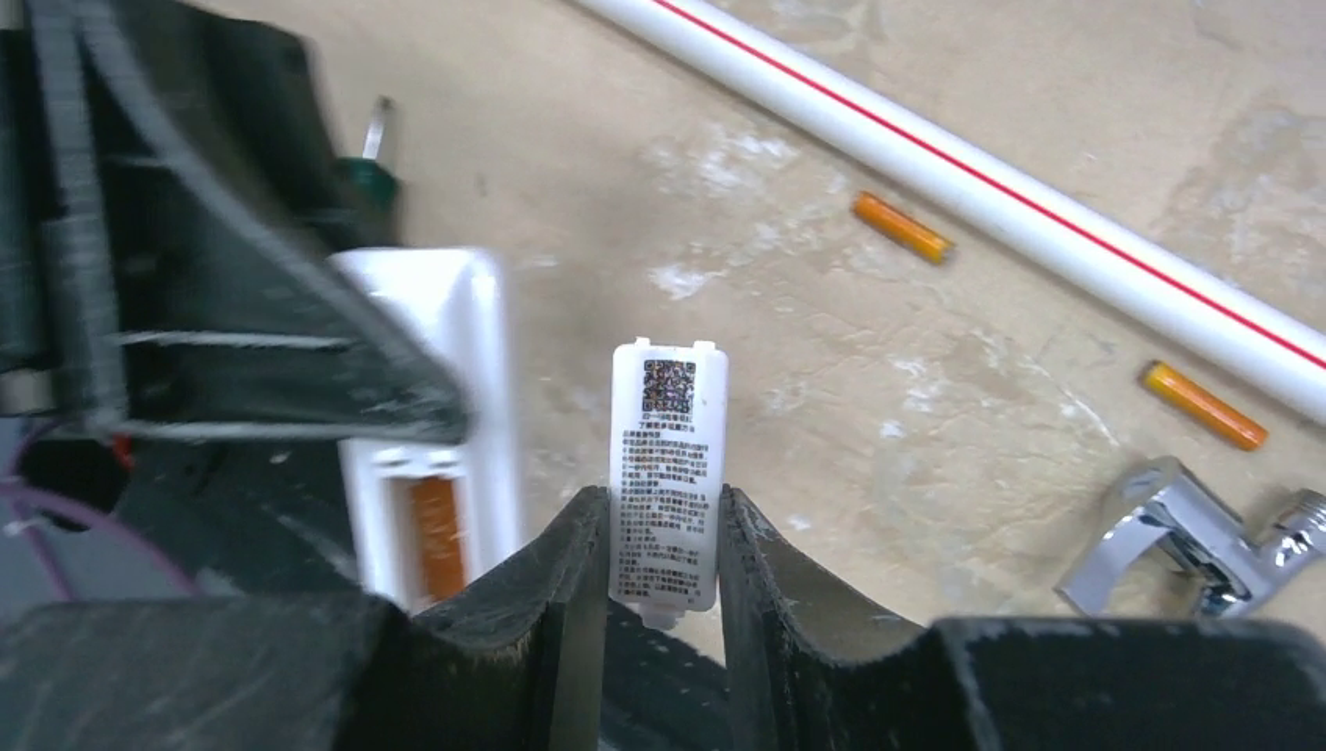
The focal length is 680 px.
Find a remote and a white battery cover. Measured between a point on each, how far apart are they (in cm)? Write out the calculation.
Remote: at (488, 360), depth ≈ 17.4 cm
White battery cover: at (668, 424), depth ≈ 13.8 cm
Gap in the image plane ≈ 4.9 cm
Depth gap = 17.4 - 13.8 = 3.6 cm
Total distance = √(gap in the image plane² + depth gap²) = √(4.9² + 3.6²) = 6.1 cm
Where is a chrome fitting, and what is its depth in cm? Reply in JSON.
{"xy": [1196, 538], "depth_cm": 22.6}
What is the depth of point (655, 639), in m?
0.301
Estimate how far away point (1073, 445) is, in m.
0.261
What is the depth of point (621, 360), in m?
0.140
